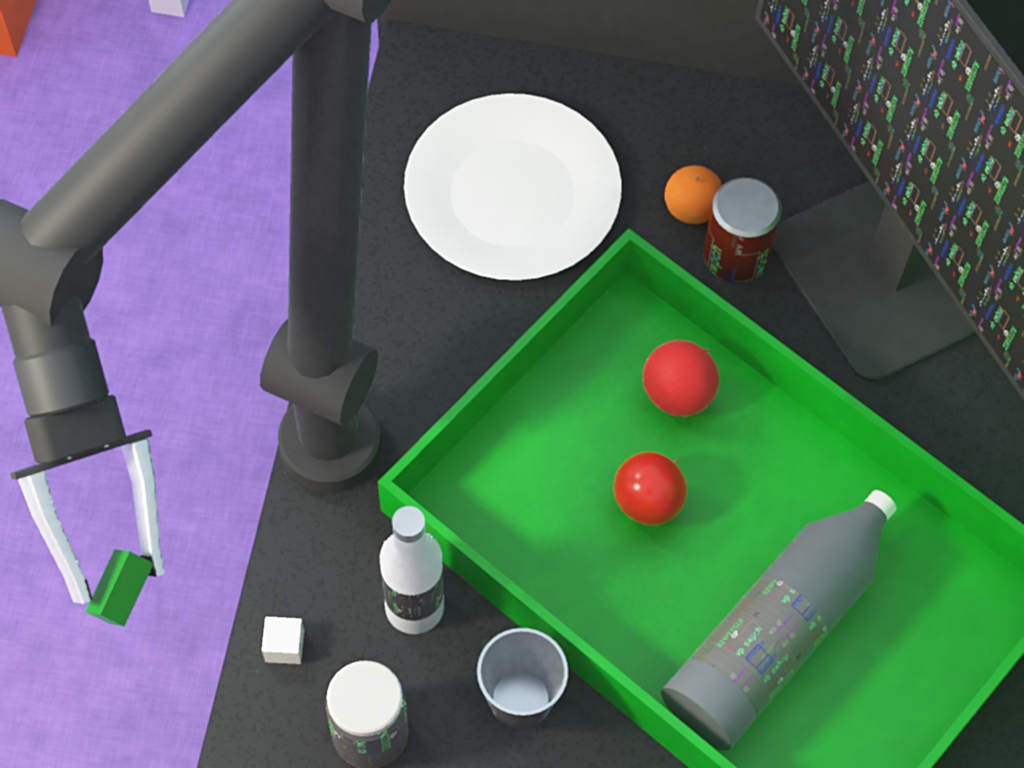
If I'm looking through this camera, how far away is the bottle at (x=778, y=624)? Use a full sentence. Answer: From where the picture was taken, the bottle at (x=778, y=624) is about 2.04 m away.
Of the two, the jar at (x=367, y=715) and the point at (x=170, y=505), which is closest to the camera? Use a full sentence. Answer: Of the jar at (x=367, y=715) and the point at (x=170, y=505), the camera is closer to the jar at (x=367, y=715).
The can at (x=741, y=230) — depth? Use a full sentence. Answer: Seen from the camera, the can at (x=741, y=230) lies at a depth of 2.22 m.
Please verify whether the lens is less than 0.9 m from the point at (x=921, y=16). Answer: nope
